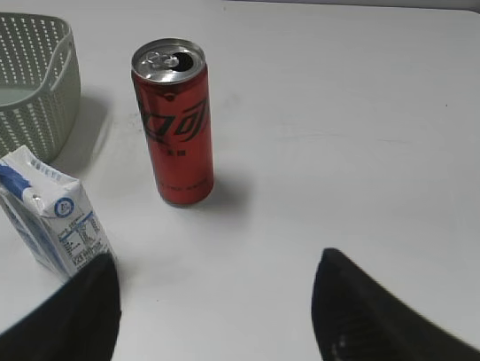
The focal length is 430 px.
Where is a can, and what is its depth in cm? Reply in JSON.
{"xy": [170, 75], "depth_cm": 29.3}
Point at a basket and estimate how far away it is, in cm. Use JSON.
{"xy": [9, 82], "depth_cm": 51.9}
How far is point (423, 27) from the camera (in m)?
0.56
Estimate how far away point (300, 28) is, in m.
0.58
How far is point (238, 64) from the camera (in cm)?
53.6
